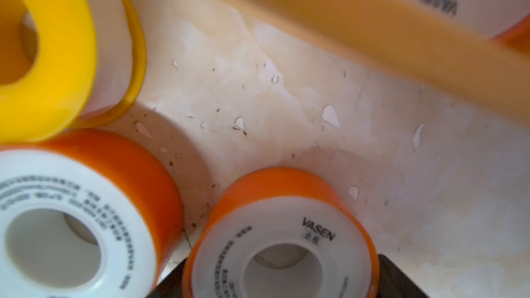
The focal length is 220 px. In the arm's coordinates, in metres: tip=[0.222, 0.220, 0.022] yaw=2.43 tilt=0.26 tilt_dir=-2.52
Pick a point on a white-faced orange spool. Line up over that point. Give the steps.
White-faced orange spool: at (63, 286)
Where the gripper would land: (284, 248)
Gap right in the image ≈ -0.082 m
Gap up in the image ≈ 0.006 m, after correcting for the viewing angle (in raw pixels, the point is below the landing spot)
Image right, in the arm's axes = (cos(yaw), sin(yaw)) = (cos(2.43), sin(2.43)) = (-0.757, 0.653)
Image up, in the arm's axes = (-sin(yaw), cos(yaw)) = (-0.653, -0.757)
Move = gap right × image right + gap up × image up = -0.082 × (-0.757, 0.653) + 0.006 × (-0.653, -0.757) = (0.058, -0.058) m
Goal = tip + move = (0.222, 0.220) + (0.058, -0.058) = (0.280, 0.162) m
Distance to move = √(0.058² + (-0.058)²) = 0.082 m
Lined up before the move (within 0.02 m)? 0.082 ≥ 0.02, so no
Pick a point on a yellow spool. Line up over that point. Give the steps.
Yellow spool: at (36, 97)
Where the gripper would land: (284, 248)
Gap right in the image ≈ -0.075 m
Gap up in the image ≈ 0.069 m
Image right, in the arm's axes = (cos(yaw), sin(yaw)) = (cos(2.43), sin(2.43)) = (-0.757, 0.653)
Image up, in the arm's axes = (-sin(yaw), cos(yaw)) = (-0.653, -0.757)
Move = gap right × image right + gap up × image up = -0.075 × (-0.757, 0.653) + 0.069 × (-0.653, -0.757) = (0.012, -0.101) m
Goal = tip + move = (0.222, 0.220) + (0.012, -0.101) = (0.234, 0.119) m
Distance to move = √(0.012² + (-0.101)²) = 0.102 m
Lined up before the move (within 0.02 m)? 0.102 ≥ 0.02, so no
